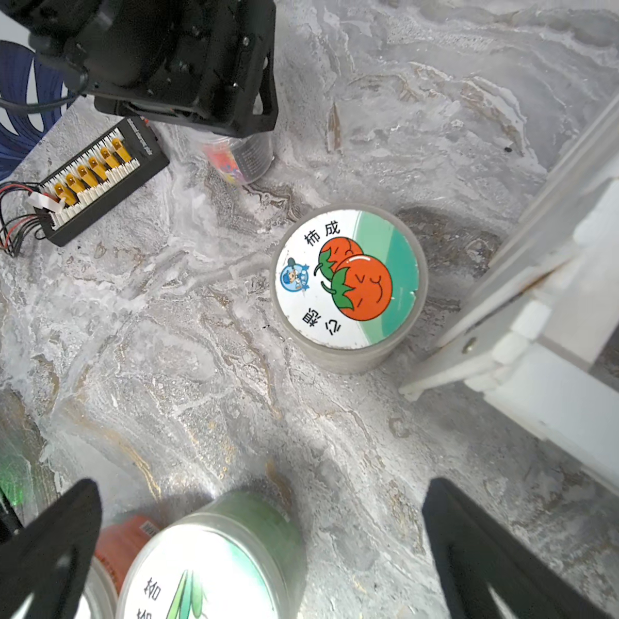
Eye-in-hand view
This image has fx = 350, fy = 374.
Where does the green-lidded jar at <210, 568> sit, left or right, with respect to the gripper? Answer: left
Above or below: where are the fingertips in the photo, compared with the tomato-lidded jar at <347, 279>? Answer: below
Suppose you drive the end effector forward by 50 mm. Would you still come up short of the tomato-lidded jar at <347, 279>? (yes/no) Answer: yes
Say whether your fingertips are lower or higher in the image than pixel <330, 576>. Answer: higher
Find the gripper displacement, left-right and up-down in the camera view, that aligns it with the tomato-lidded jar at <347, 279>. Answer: right by 43 mm; up by 14 mm
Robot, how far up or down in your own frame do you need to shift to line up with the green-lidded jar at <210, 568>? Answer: down by 88 mm
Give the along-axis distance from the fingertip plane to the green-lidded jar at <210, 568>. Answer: around 30 mm
